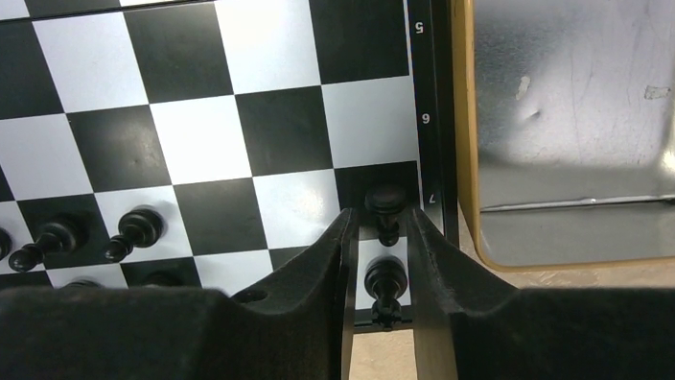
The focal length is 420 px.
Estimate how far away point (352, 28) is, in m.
0.14
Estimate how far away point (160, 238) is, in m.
0.17
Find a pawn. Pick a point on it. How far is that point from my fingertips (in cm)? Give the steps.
Where the fingertips would meet: pixel (381, 216), depth ≈ 15.0 cm
Pawn: pixel (140, 222), depth ≈ 16.0 cm
Forward = object depth - fingertip depth = 16.0 - 15.0 = 1.0 cm
Right of the fingertips ≈ -9.3 cm
Down from the fingertips ≈ 0.3 cm
Straight-line distance = √(forward² + right² + down²) = √(1.0² + (-9.3)² + 0.3²) = 9.4 cm
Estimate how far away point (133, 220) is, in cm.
15.9
